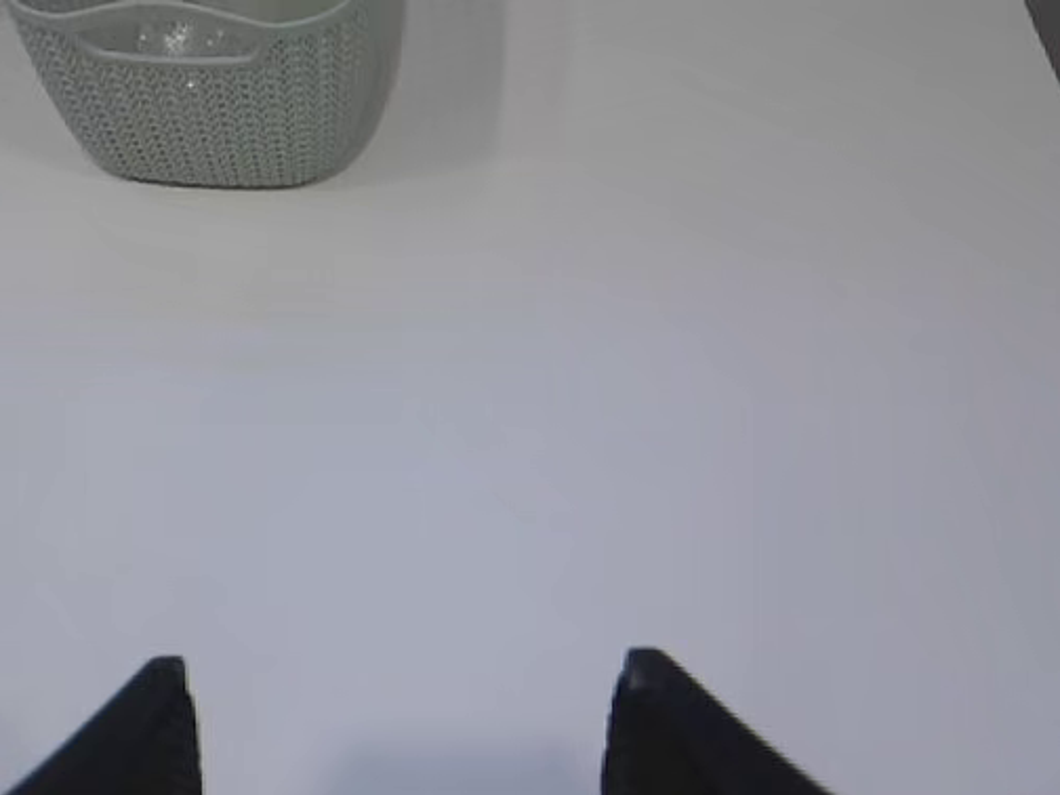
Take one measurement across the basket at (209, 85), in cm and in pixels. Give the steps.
Actual span ≈ 16.6 cm
Opposite edges: (47, 94), (388, 94)
Span in the image = 388 - 47 = 341 px
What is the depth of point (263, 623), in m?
0.355
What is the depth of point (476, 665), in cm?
34.6
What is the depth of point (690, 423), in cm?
40.3
